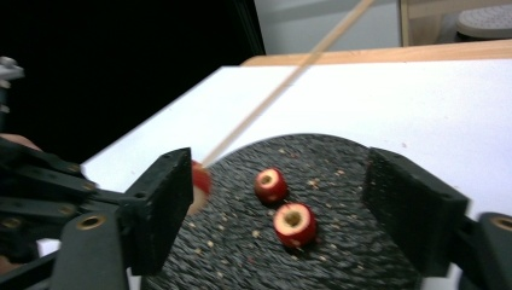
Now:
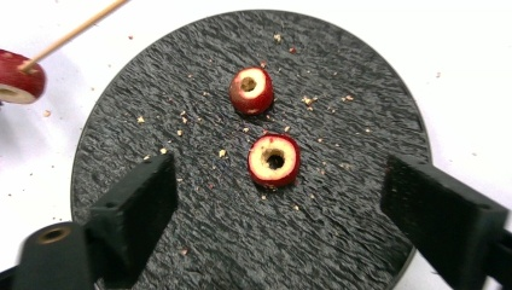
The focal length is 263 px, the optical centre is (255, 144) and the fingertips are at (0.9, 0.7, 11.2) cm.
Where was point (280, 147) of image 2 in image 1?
[295, 210]
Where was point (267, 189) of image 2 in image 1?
[295, 249]
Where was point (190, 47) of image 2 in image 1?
[224, 173]
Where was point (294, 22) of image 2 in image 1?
[290, 139]
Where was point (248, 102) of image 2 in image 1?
[268, 190]
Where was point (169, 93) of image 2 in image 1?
[213, 205]
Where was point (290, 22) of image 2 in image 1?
[288, 140]
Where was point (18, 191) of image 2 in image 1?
out of view
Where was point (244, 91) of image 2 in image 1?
[264, 184]
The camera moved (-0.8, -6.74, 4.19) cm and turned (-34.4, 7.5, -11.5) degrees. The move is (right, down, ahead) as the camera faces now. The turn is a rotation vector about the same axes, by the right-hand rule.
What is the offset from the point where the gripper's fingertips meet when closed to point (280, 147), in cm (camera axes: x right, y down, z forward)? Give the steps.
Match in image 1: (295, 210)
Lens distortion: small
Without the rotation = (295, 210) rotated by (34.4, -7.5, 11.5) degrees = (262, 51)
Disparity in y = 51 - 147 = -96 px
Pixels from centre = 51 - 144 = -93 px
Depth = (focal length × move down - pixels from centre × move ahead) / disparity = (263 × (-6.74) - (-93) × 4.19) / (-96) = (-1772.62 - (-389.67)) / (-96) = -1382.95 / (-96) = 14.4 cm
Right of the camera = (x - centre x) × depth / focal length = (280 - 255) × 14.4 / 263 = 1.4 cm
Down from the camera = (y - centre y) × depth / focal length = (147 - 144) × 14.4 / 263 = 0.2 cm
Offset = (right, down, depth) - fingertips = (1.4, 0.2, 14.4) - (0.9, 0.7, 11.2) = (0.5, -0.5, 3.2) cm
Between the fingers? no
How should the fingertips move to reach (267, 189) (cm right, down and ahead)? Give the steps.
Match in image 1: (295, 249)
Lens distortion: small
Without the rotation = (295, 249) rotated by (34.4, -7.5, 11.5) degrees = (254, 88)
Disparity in y = 88 - 189 = -101 px
Pixels from centre = 88 - 144 = -56 px
Depth = (focal length × move down - pixels from centre × move ahead) / disparity = (263 × (-6.74) - (-56) × 4.19) / (-101) = (-1772.62 - (-234.64)) / (-101) = -1537.98 / (-101) = 15.2 cm
Right of the camera = (x - centre x) × depth / focal length = (267 - 255) × 15.2 / 263 = 0.7 cm
Down from the camera = (y - centre y) × depth / focal length = (189 - 144) × 15.2 / 263 = 2.6 cm
Offset = (right, down, depth) - fingertips = (0.7, 2.6, 15.2) - (0.9, 0.7, 11.2) = (-0.2, 1.9, 4.0) cm
Between the fingers? no
